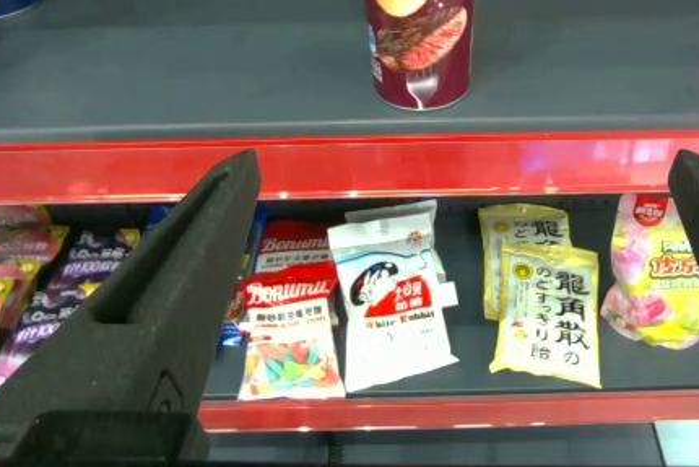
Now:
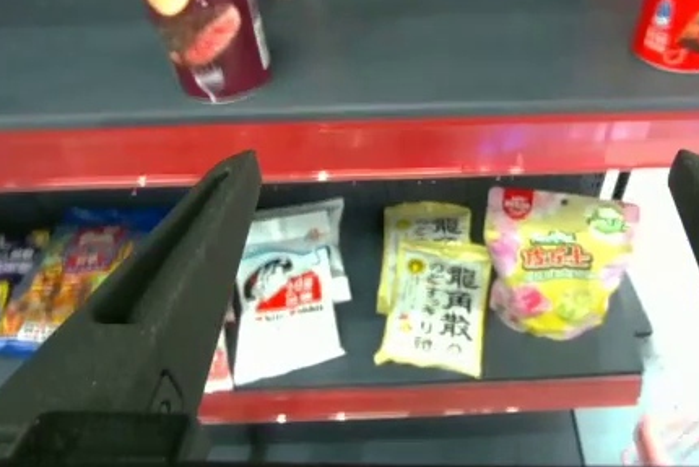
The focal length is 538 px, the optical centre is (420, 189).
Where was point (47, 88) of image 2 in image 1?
[231, 92]
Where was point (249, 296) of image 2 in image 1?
[356, 301]
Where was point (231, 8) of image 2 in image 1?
[462, 11]
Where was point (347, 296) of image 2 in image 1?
[454, 302]
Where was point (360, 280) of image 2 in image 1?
[464, 285]
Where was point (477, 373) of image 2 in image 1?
[596, 383]
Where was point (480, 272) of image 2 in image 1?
[588, 277]
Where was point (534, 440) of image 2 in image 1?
[616, 445]
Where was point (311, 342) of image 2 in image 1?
[423, 349]
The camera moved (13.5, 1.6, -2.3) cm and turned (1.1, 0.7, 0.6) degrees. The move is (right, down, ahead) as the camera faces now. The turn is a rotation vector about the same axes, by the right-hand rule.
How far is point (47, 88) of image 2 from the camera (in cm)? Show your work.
In image 1: (231, 92)
Lens distortion: small
Without the rotation = (231, 92) rotated by (-1.1, -0.7, -0.6) degrees = (223, 104)
Parallax in x = 223 - 47 = 176 px
Pixels from centre = 223 - 420 = -197 px
Depth = (focal length * move right - pixels from centre * move ahead) / parallax = (538 * 13.5 - (-197) * (-2.3)) / 176 = (7263 - 453.1) / 176 = 6809.9 / 176 = 38.7 cm
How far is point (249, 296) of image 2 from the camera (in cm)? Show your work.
In image 1: (356, 301)
Lens distortion: small
Without the rotation = (356, 301) rotated by (-1.1, -0.7, -0.6) degrees = (350, 313)
Parallax in x = 350 - 249 = 101 px
Pixels from centre = 350 - 420 = -70 px
Depth = (focal length * move right - pixels from centre * move ahead) / parallax = (538 * 13.5 - (-70) * (-2.3)) / 101 = (7263 - 161) / 101 = 7102 / 101 = 70.3 cm
